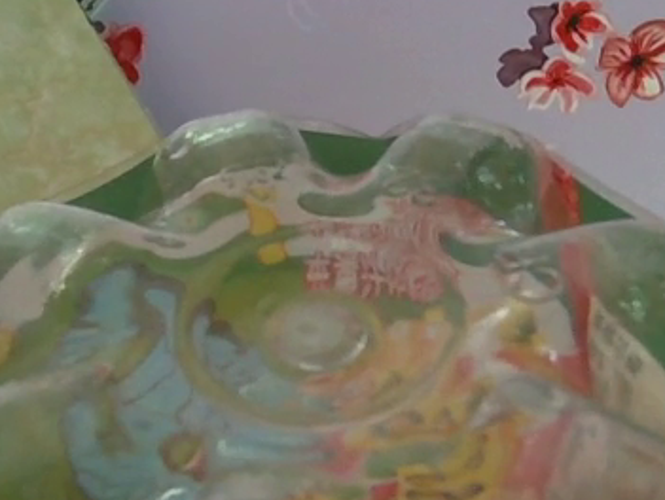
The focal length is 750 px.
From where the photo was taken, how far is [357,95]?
0.679 m

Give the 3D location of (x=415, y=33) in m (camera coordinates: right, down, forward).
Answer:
(0.072, -0.188, 0.638)

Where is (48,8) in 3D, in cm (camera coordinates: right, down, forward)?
(-26.3, -22.3, 67.8)

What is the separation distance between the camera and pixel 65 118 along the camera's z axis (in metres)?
0.627

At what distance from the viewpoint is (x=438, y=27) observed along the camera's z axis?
0.628 m

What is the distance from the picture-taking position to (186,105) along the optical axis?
768 millimetres

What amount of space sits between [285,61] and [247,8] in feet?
0.209

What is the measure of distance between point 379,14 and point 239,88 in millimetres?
165

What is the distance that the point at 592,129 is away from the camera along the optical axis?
0.595 m

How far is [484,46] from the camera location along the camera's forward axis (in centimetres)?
61.6

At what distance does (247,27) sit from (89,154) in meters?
0.199

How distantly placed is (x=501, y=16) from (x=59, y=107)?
37.8 cm

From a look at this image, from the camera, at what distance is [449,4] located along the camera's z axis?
2.029 feet

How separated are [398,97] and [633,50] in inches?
7.78

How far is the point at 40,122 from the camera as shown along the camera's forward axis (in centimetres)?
60.5

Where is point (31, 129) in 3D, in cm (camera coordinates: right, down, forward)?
(-24.2, -9.7, 59.3)

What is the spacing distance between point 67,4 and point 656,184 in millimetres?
552

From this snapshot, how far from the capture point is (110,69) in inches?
27.63
